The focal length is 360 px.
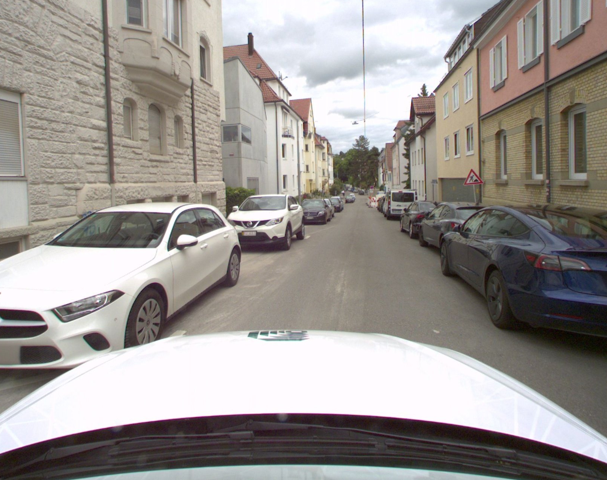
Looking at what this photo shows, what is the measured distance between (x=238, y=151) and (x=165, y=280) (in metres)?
19.1

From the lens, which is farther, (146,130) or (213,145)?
(213,145)

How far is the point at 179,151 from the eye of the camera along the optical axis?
38.1 ft

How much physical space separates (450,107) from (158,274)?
23.4 meters

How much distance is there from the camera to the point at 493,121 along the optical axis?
51.8 feet

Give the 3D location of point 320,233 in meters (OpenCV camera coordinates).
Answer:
(0.58, -0.29, 14.90)

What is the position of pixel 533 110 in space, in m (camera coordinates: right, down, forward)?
(7.35, -4.18, 12.04)

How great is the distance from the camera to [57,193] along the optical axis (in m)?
6.82

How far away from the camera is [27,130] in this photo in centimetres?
606

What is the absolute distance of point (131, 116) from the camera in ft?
30.7

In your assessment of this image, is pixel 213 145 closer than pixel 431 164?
Yes

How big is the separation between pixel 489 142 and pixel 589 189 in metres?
7.46

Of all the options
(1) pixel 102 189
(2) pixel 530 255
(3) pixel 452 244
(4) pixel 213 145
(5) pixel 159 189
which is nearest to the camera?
(2) pixel 530 255

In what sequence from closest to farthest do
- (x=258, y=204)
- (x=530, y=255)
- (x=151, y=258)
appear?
(x=151, y=258)
(x=530, y=255)
(x=258, y=204)

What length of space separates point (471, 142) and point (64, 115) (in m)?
18.3

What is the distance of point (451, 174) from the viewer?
925 inches

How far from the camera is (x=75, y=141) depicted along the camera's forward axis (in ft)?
23.5

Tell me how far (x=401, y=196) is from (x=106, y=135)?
1916 cm

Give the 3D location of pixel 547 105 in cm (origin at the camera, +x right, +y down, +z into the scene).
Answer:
(713, -397, 1103)

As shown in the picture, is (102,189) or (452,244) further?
(102,189)

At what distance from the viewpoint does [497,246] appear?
4.94 metres

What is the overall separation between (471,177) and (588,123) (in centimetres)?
802

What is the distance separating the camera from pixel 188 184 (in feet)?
40.2
